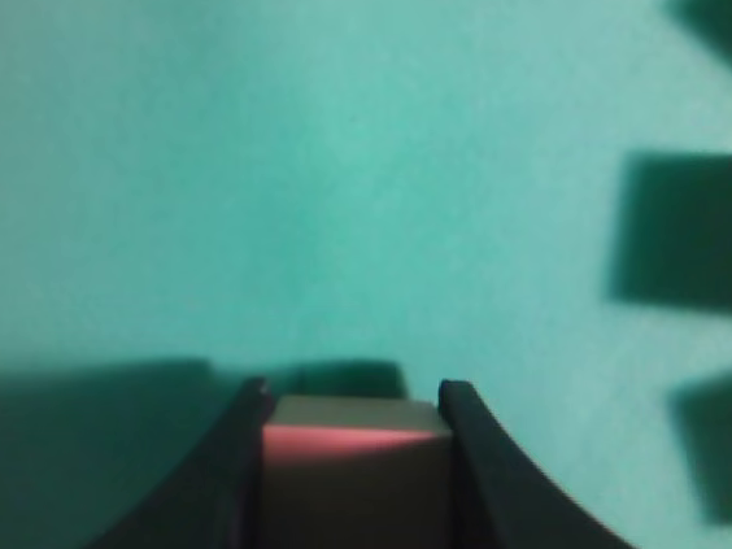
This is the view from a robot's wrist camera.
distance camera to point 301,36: 126 mm.
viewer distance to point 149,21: 126 mm.
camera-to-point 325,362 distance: 136 mm.
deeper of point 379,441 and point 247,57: Point 247,57.
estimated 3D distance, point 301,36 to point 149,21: 31 mm.
